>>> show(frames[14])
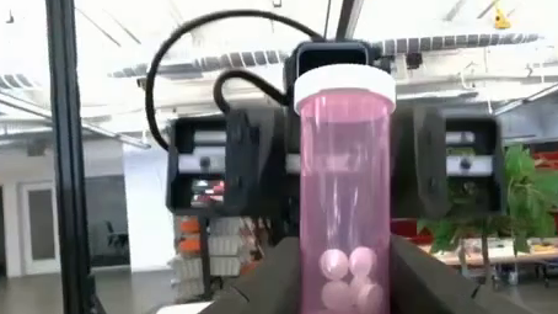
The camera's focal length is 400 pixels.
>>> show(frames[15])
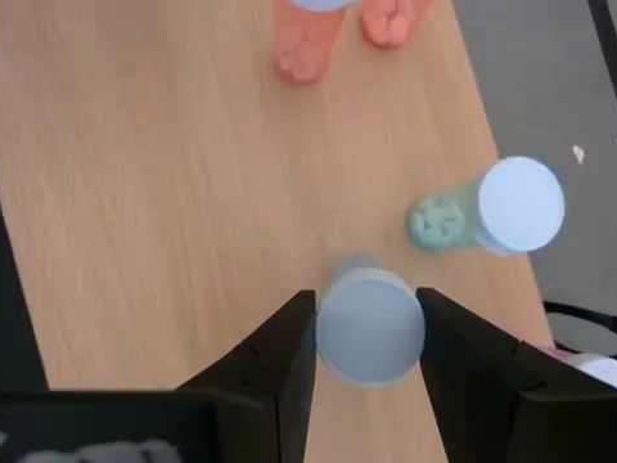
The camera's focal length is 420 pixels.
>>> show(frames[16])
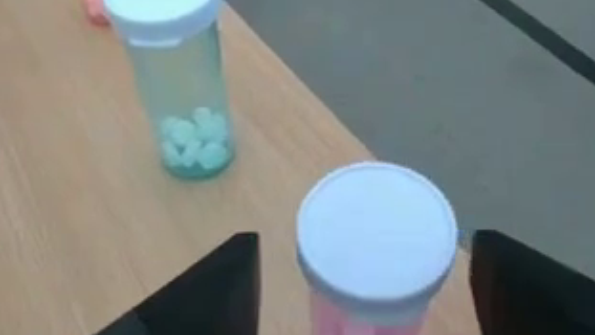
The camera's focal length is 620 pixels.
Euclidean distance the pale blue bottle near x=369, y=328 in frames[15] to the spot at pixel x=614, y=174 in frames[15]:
5.1 feet.
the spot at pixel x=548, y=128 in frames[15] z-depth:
4.2 feet.
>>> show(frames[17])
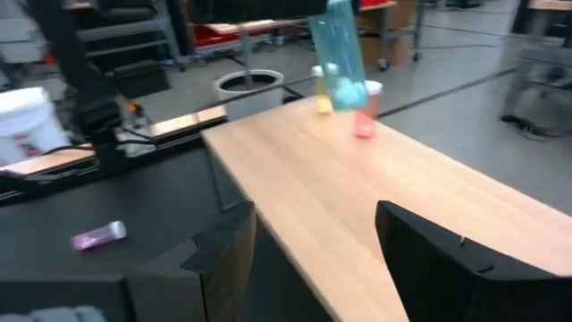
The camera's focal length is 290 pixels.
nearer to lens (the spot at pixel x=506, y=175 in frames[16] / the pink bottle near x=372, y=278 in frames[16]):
The pink bottle near x=372, y=278 in frames[16].
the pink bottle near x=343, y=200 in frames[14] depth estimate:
0.3 feet.
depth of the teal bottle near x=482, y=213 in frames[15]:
0.4 feet.
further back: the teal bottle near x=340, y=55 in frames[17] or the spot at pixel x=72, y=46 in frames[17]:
The spot at pixel x=72, y=46 in frames[17].
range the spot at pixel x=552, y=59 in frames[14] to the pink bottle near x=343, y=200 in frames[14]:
19.0 feet.
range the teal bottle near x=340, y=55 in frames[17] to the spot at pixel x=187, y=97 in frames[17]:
11.1 feet.
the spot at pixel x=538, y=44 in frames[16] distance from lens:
5.5 feet.
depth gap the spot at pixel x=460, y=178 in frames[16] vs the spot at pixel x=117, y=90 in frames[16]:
3.9 feet.
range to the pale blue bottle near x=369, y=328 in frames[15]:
0.3 feet.
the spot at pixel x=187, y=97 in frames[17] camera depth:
10.7 feet.
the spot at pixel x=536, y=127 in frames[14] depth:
16.2 feet.
